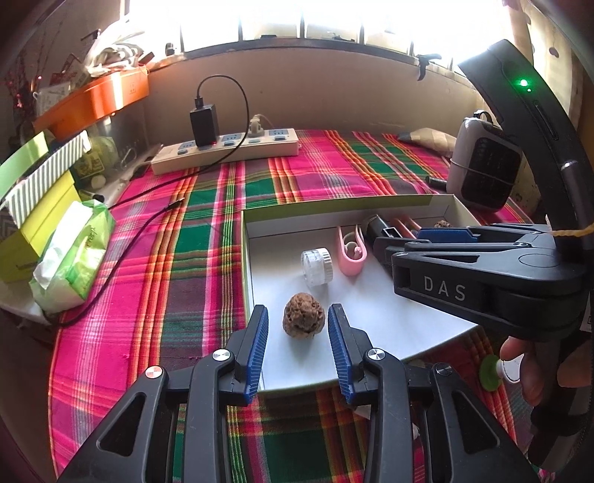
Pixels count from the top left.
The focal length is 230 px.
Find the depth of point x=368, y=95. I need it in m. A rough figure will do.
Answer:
Approximately 0.44 meters
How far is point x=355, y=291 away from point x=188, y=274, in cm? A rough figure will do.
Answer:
Approximately 14 centimeters
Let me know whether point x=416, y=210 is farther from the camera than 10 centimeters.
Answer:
Yes
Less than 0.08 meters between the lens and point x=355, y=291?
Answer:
No
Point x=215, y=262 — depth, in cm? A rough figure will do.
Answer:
Approximately 20 centimeters
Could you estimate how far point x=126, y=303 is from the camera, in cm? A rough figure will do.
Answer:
Approximately 16 centimeters
